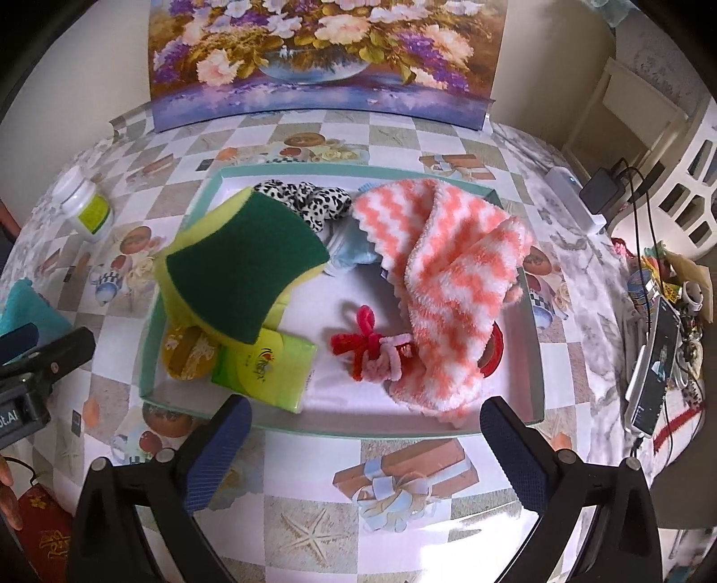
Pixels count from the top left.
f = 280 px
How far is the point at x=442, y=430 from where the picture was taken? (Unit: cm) 17.9cm.
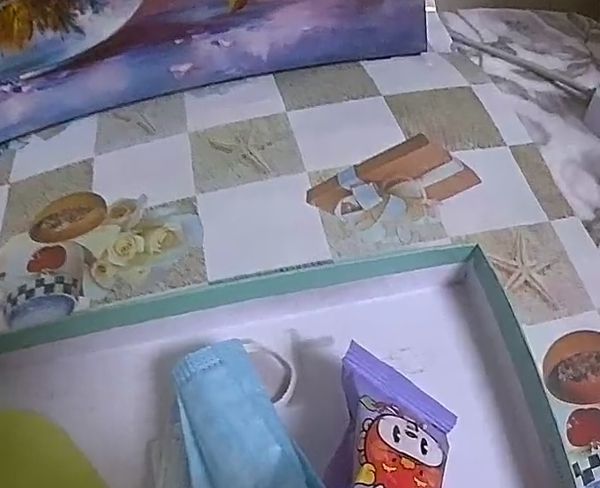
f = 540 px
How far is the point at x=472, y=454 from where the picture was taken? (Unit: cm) 21.6cm.
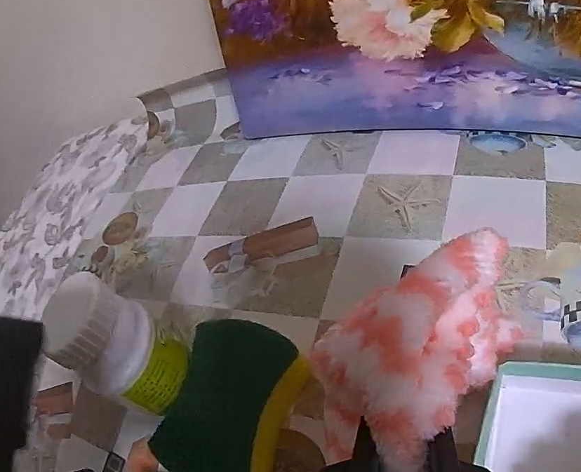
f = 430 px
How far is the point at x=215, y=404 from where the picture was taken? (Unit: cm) 22.2cm.
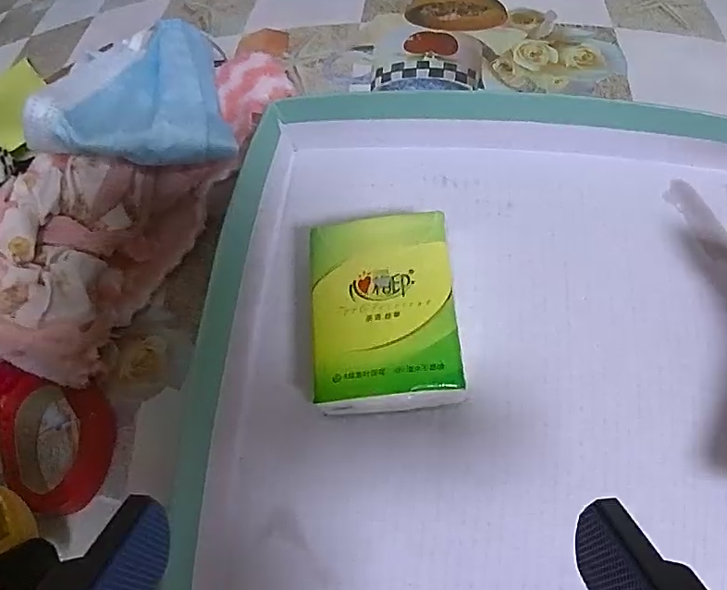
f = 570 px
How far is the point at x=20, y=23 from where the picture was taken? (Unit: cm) 37.2cm.
